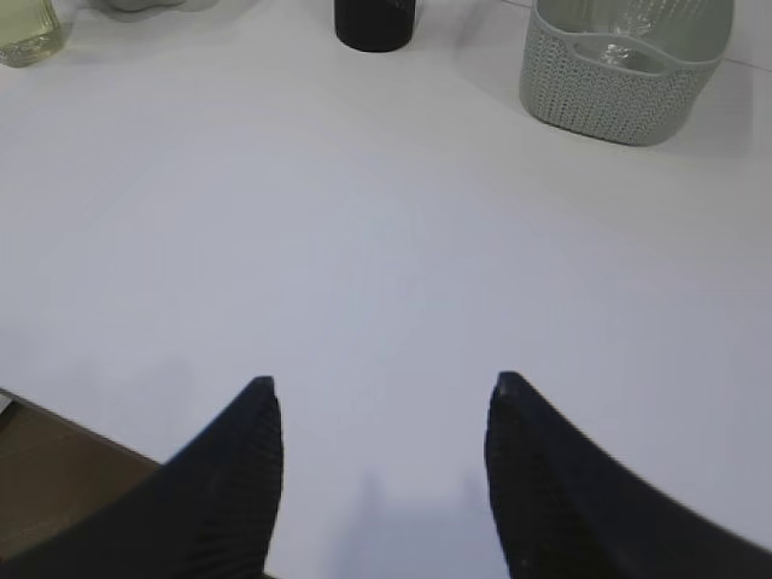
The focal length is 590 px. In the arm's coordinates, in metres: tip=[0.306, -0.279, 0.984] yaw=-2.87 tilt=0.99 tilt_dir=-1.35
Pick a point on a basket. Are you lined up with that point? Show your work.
Basket: at (620, 74)
Going straight down, the gripper lands at: (344, 544)
Error right in the picture ≈ 0.200 m
Error up in the picture ≈ 0.320 m
Picture right, in the arm's axes = (cos(yaw), sin(yaw)) = (cos(-2.87), sin(-2.87)) = (-0.963, -0.268)
Picture up, in the arm's axes = (-sin(yaw), cos(yaw)) = (0.268, -0.963)
Move = error right × picture right + error up × picture up = 0.200 × (-0.963, -0.268) + 0.320 × (0.268, -0.963) = (-0.107, -0.362) m
Goal = tip + move = (0.306, -0.279) + (-0.107, -0.362) = (0.199, -0.641) m
Length of the move = √((-0.107)² + (-0.362)²) = 0.377 m
Lined up (within 0.02 m)? 0.377 ≥ 0.02, so no
